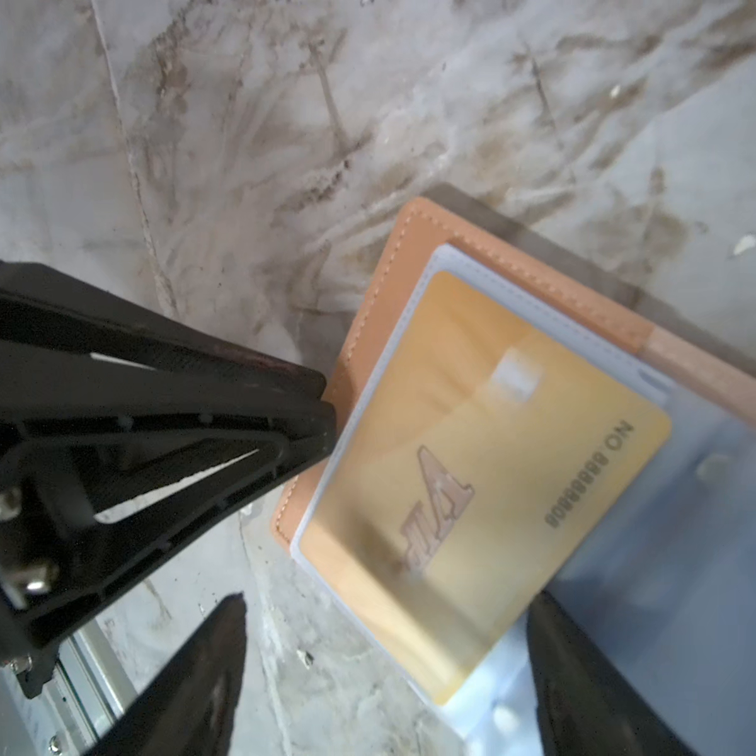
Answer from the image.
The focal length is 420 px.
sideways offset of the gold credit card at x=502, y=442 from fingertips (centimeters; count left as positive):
-2.4
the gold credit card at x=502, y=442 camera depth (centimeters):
9.0
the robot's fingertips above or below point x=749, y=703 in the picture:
above
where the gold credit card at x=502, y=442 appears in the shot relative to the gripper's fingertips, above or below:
above
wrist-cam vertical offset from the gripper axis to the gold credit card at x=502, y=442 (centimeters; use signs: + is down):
-3.6
